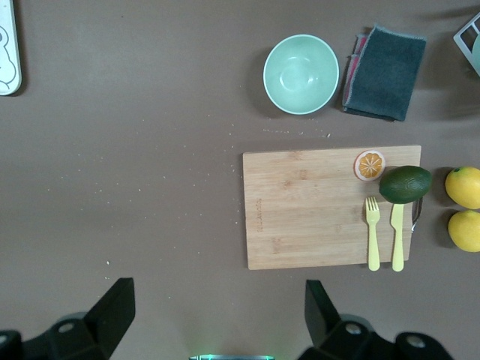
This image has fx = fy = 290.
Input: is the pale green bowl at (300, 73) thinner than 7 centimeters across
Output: no
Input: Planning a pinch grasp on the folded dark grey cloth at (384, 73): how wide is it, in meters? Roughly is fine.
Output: To fit around the folded dark grey cloth at (384, 73), the fingers should spread 0.12 meters.
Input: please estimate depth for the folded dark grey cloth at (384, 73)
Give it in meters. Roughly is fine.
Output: In camera coordinates, the folded dark grey cloth at (384, 73) has a depth of 0.49 meters.
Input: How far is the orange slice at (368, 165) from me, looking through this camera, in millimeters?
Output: The range from the camera to the orange slice at (368, 165) is 532 millimeters.
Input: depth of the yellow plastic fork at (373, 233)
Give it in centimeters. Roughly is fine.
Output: Measured from the camera, the yellow plastic fork at (373, 233) is 57 centimeters away.
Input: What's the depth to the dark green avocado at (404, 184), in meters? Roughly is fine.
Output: The dark green avocado at (404, 184) is at a depth of 0.49 meters.
